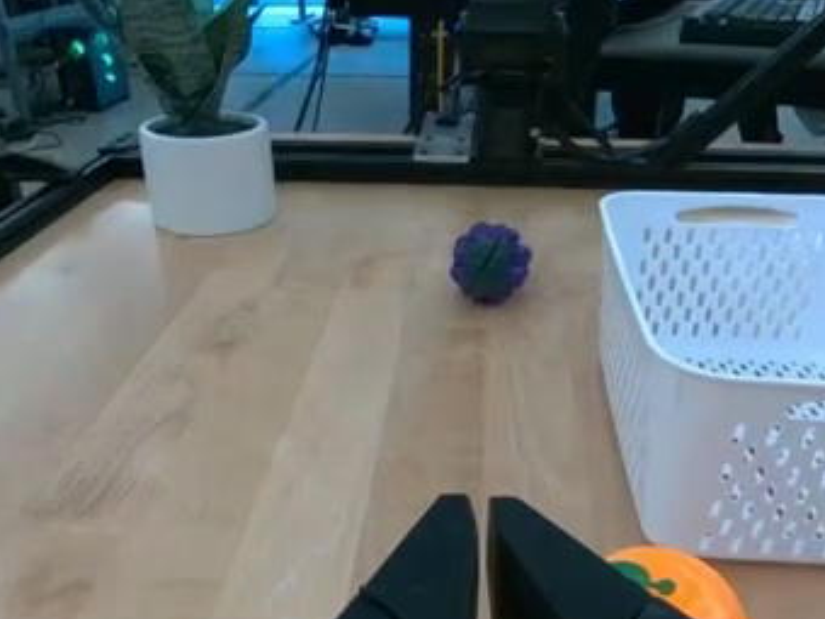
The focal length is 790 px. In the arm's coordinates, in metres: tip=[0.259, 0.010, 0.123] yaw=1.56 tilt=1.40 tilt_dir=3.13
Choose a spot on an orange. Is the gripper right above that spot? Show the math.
Orange: at (680, 578)
Going straight down, the gripper lands: below the image
Error right in the image ≈ 0.068 m
Error up in the image ≈ 0.090 m
Image right, in the arm's axes = (cos(yaw), sin(yaw)) = (cos(1.56), sin(1.56)) = (0.011, 1.000)
Image up, in the arm's axes = (-sin(yaw), cos(yaw)) = (-1.000, 0.011)
Move = error right · image right + error up · image up = 0.068 · (0.011, 1.000) + 0.090 · (-1.000, 0.011) = (-0.089, 0.069) m
New position = tip + move = (0.259, 0.010) + (-0.089, 0.069) = (0.170, 0.079) m
Length of the move = √((-0.089)² + 0.069²) = 0.113 m
Lined up (within 0.02 m)? 0.113 ≥ 0.02, so no
